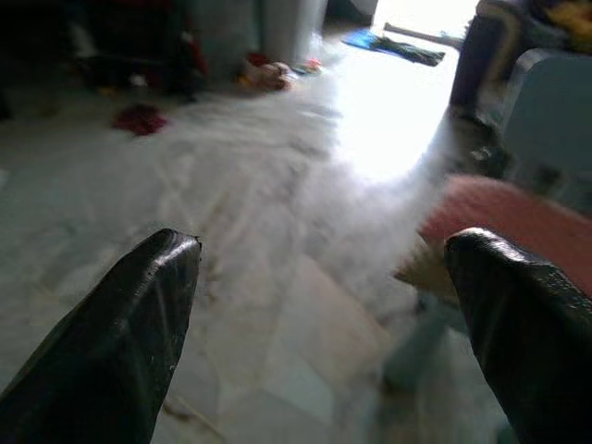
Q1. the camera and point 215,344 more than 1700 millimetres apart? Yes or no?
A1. No.

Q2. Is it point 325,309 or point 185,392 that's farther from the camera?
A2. Point 325,309, by depth.

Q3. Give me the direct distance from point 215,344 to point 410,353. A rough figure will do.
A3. That's roughly 437 millimetres.

